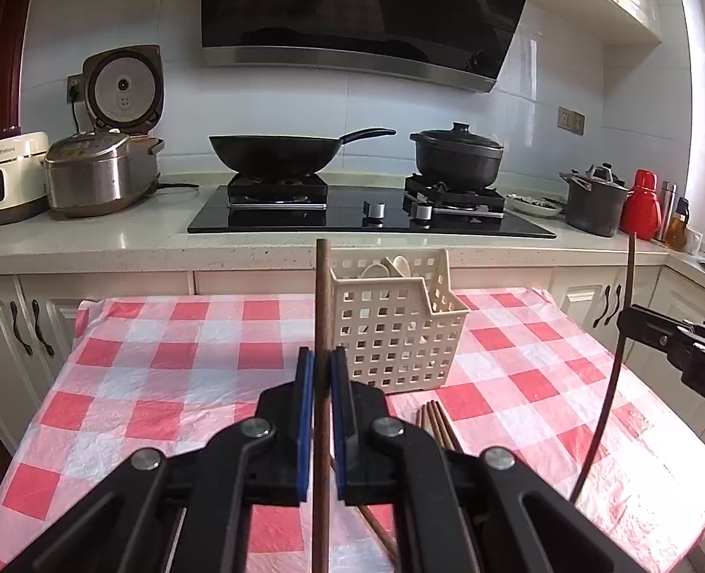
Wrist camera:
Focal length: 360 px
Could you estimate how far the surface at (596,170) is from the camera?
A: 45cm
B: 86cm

B

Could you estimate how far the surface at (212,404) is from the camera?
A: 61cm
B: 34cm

B

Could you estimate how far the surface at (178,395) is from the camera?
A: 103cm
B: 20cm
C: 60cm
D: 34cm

D

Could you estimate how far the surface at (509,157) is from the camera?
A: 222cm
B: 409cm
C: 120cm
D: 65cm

C

